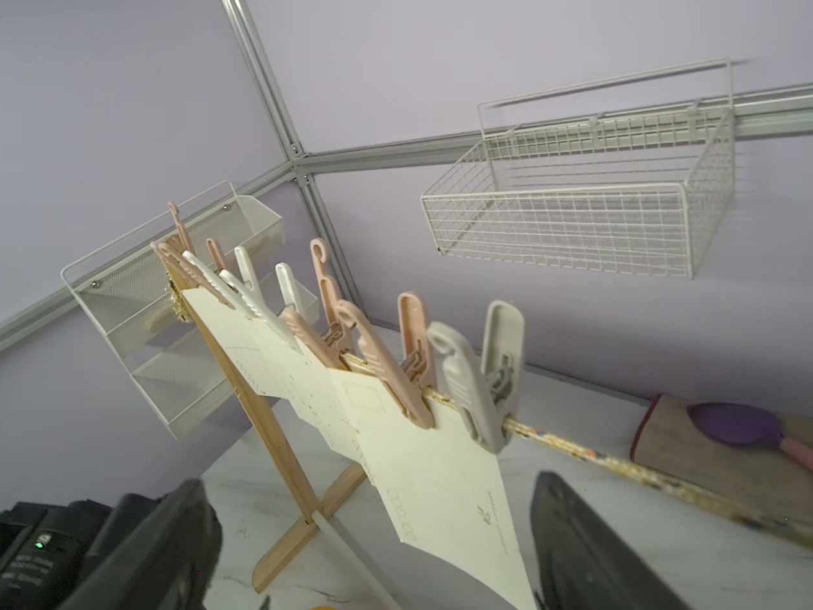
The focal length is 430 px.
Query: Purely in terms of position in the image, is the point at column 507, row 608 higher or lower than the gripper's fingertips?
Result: lower
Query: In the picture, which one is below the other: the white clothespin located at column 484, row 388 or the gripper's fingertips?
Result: the gripper's fingertips
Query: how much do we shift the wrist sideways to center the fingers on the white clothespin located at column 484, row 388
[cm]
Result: 4cm right
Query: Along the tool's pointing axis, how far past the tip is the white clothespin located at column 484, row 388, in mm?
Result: 38mm
